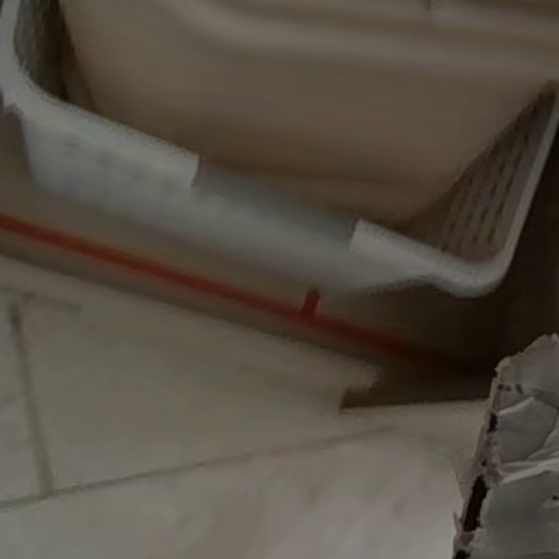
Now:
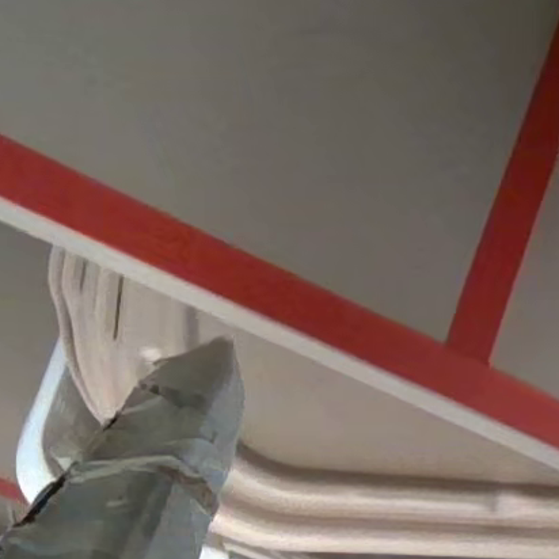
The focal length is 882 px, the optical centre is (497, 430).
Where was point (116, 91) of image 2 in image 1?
out of view
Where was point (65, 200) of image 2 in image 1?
out of view
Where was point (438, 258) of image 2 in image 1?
out of view
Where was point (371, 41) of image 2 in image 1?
out of view
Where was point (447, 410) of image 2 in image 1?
out of view
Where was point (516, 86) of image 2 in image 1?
out of view
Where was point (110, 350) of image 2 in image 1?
out of view
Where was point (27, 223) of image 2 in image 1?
out of view
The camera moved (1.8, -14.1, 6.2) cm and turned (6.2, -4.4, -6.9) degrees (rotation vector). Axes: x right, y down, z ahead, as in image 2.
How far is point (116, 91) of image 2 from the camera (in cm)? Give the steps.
In image 1: out of view, so can't triangulate
Depth by eye ≈ 14.1 cm
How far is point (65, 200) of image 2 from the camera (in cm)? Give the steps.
In image 1: out of view, so can't triangulate
Depth by eye ≈ 13.8 cm
